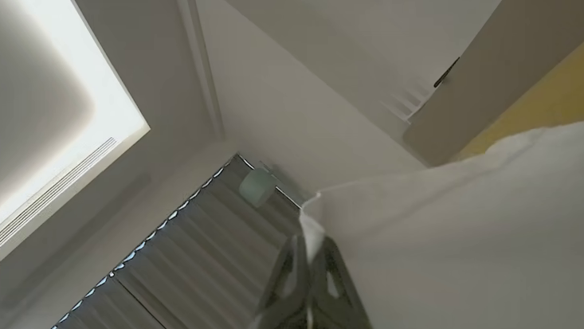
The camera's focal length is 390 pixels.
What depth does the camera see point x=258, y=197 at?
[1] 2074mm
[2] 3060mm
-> 2
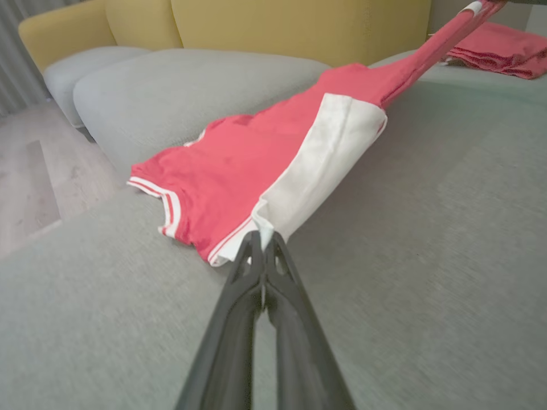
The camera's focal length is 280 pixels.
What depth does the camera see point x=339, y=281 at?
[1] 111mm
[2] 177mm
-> 2
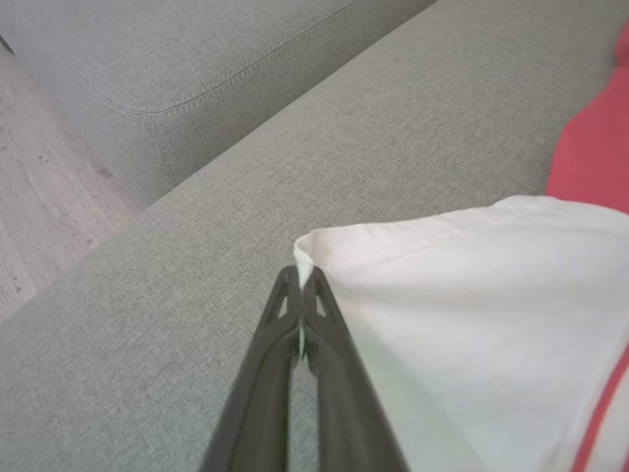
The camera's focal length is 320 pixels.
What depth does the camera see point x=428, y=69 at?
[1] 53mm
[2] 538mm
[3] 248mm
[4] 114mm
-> 3
